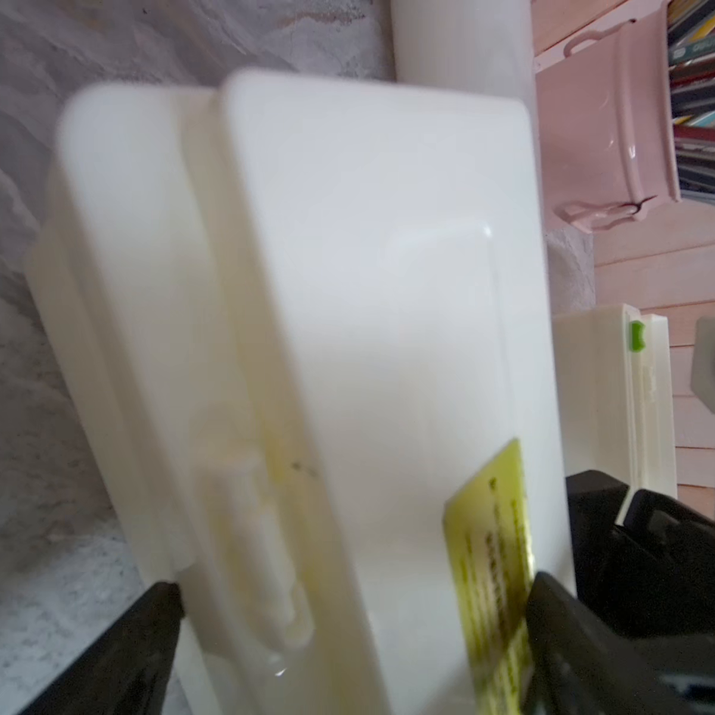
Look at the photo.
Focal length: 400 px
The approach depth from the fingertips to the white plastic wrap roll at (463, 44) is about 7 in.
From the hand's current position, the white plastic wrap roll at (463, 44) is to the right.
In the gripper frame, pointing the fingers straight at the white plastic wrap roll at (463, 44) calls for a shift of 2 in to the right and 5 in up.
